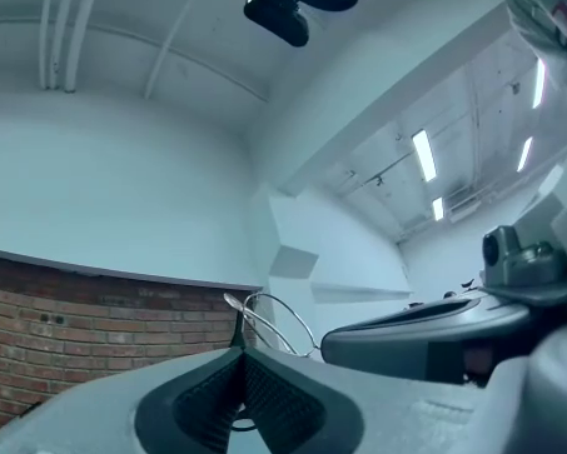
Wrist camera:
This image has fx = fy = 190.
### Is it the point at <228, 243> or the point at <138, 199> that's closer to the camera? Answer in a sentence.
Comparing how far the point at <228, 243> and the point at <138, 199> are from the camera, the nearer is the point at <138, 199>.

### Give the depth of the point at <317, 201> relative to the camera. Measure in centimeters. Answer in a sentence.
The estimated depth of the point at <317, 201> from the camera is 261.4cm.

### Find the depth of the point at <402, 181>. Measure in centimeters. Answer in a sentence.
From the look of it, the point at <402, 181> is 351.7cm from the camera.

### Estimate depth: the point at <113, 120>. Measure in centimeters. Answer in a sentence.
The point at <113, 120> sits 96.4cm from the camera.

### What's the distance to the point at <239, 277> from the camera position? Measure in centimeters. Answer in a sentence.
Measured from the camera, the point at <239, 277> is 106.3cm away.

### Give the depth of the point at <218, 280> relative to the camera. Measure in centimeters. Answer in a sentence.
The distance from the camera to the point at <218, 280> is 94.6cm.

